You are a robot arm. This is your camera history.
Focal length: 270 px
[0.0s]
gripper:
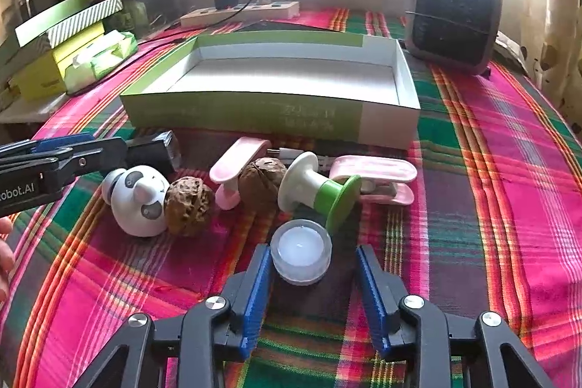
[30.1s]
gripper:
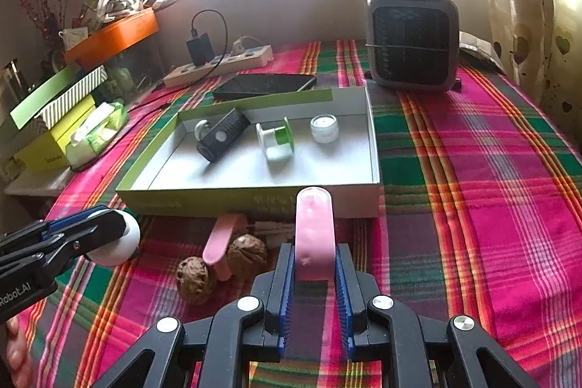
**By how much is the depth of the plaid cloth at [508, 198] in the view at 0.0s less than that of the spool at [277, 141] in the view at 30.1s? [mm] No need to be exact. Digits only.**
96

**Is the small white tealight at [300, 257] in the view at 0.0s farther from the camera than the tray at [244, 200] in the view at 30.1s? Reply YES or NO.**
NO.

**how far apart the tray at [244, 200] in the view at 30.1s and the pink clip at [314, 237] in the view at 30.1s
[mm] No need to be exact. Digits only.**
89

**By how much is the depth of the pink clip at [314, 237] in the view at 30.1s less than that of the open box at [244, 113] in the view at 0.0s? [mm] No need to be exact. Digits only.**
61

